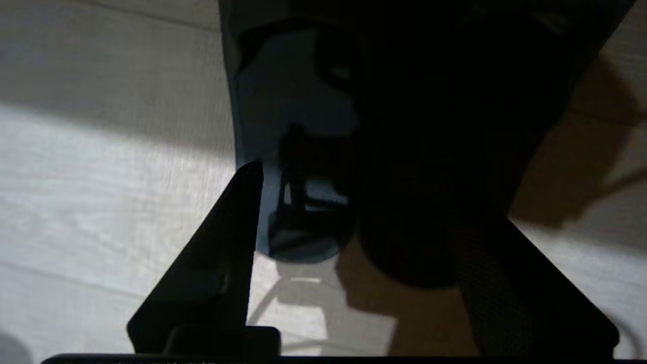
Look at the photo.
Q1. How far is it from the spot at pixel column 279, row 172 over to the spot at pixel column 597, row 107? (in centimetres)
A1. 18

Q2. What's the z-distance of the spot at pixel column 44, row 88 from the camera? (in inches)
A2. 8

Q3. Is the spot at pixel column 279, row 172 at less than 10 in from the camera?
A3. yes

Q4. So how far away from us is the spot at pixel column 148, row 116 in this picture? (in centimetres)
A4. 20

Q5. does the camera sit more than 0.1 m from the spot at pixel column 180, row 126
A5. yes

